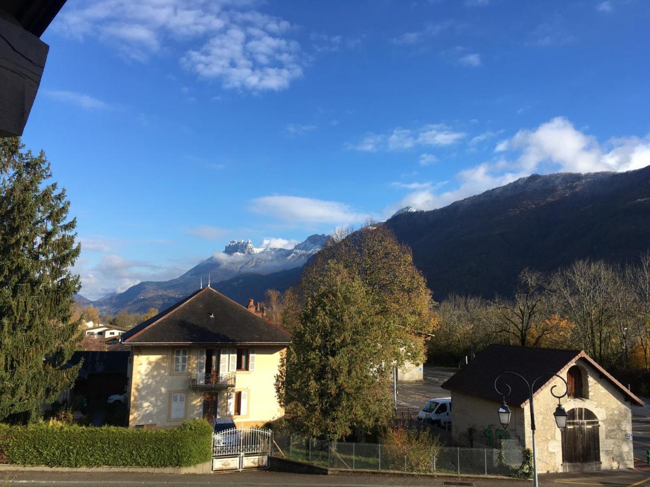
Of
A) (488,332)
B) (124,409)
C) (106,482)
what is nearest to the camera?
(106,482)

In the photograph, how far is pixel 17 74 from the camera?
6.98ft

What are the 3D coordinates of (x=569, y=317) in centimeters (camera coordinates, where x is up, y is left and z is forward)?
(-971, -3188, 5778)

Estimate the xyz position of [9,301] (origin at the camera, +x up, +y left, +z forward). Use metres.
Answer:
(-3.13, 17.13, 24.06)

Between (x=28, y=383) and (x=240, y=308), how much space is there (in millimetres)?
15060

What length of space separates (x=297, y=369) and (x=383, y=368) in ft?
15.8

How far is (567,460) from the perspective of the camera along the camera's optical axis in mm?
23812

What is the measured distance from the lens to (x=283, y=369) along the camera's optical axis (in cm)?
2694

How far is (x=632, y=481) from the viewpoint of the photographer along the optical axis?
22.1 m

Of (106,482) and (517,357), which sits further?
(517,357)

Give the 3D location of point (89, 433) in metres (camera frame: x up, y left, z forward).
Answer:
(-9.54, 11.85, 22.27)

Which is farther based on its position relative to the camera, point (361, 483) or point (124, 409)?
point (124, 409)

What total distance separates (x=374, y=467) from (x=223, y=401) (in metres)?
12.5

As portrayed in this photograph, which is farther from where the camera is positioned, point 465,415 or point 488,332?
point 488,332

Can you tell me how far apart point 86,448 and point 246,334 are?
1231 cm

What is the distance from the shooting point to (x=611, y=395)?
81.7 feet

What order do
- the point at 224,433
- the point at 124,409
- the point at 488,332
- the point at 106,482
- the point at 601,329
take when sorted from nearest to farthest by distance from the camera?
1. the point at 106,482
2. the point at 224,433
3. the point at 124,409
4. the point at 601,329
5. the point at 488,332

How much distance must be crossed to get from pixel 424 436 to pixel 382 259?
13.9 m

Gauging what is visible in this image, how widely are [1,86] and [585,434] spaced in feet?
96.5

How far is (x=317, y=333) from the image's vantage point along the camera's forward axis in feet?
75.9

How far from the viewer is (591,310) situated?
52562 mm

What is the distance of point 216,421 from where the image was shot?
27.1 m

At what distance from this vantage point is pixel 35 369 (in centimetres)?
2448
